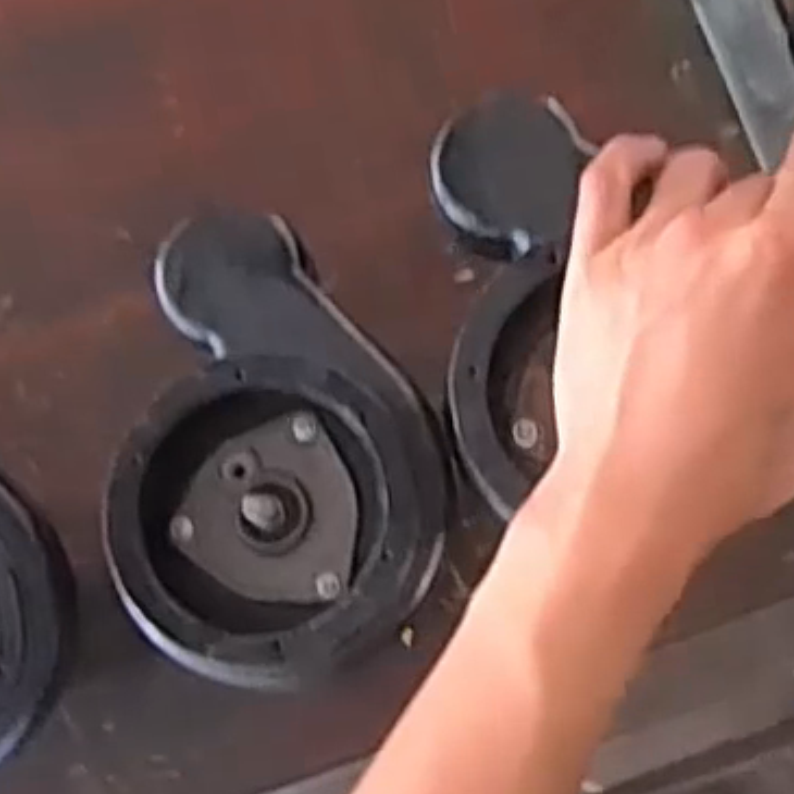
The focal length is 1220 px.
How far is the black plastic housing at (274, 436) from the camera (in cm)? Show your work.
Edge pixels: (271, 213), (271, 690)
True size ≈ 16.8 cm
Size in pixels = 690 - 213 = 477 px
Depth = focal length · true size / size in pixels = 1220 · 16.8 / 477 = 43.0 cm
